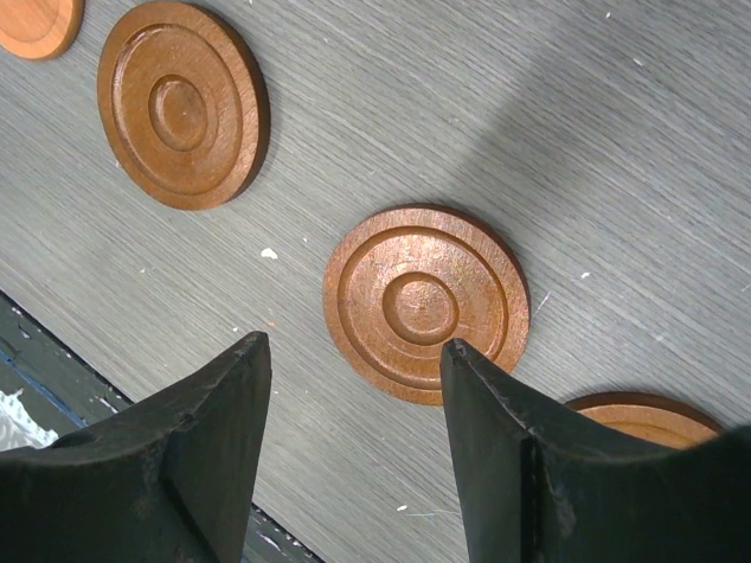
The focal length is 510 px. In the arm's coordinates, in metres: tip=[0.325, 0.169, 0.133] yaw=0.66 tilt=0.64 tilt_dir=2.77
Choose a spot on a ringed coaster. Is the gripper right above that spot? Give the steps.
Ringed coaster: at (184, 103)
Spot straight below the gripper: (441, 250)
Gap right in the image: about -0.146 m
Gap up in the image: about 0.068 m
Image right, in the arm's axes = (cos(yaw), sin(yaw)) = (cos(0.66), sin(0.66)) = (0.790, 0.613)
Image up, in the arm's axes = (-sin(yaw), cos(yaw)) = (-0.613, 0.790)
Move = gap right * image right + gap up * image up = -0.146 * (0.790, 0.613) + 0.068 * (-0.613, 0.790) = (-0.157, -0.036) m
New position = tip + move = (0.325, 0.169) + (-0.157, -0.036) = (0.168, 0.133) m
Distance to move = sqrt((-0.157)^2 + (-0.036)^2) = 0.161 m
Lined up (within 0.02 m)? 0.161 >= 0.02, so no
